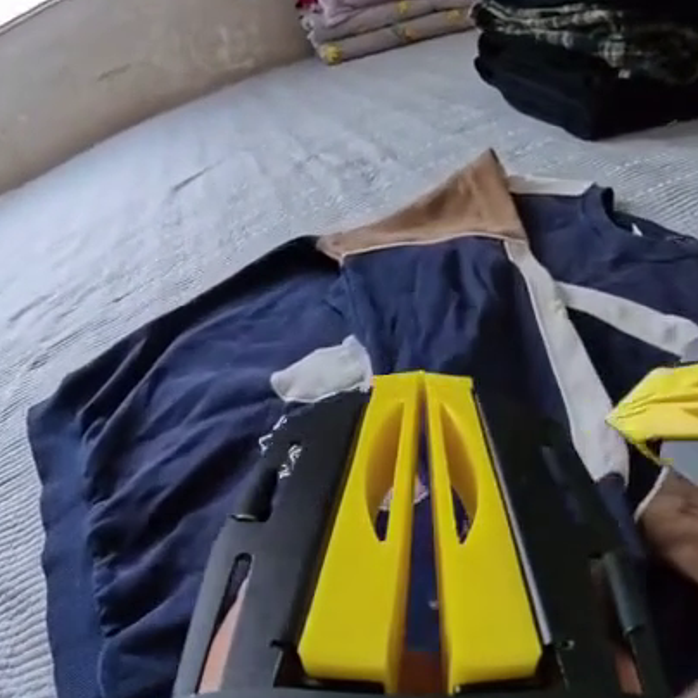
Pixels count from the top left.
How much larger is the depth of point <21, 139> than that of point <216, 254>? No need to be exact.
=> 103 cm
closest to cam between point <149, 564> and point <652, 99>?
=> Point <149, 564>
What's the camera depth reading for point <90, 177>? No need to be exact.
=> 133 cm
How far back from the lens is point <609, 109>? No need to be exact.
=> 59 cm
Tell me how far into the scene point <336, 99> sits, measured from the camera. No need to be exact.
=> 112 cm
